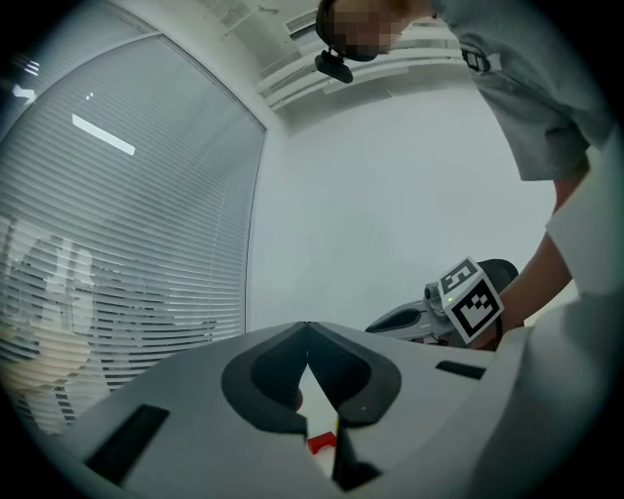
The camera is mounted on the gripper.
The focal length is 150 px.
**Find the distance between point column 438, row 291 and the camera. Use inches.**
6.9 in

**Estimate the camera's range to point column 282, row 240. Use inches.**
32.0 in

**What's the z-distance of point column 183, row 307 from the camera, in inches?**
15.3 in

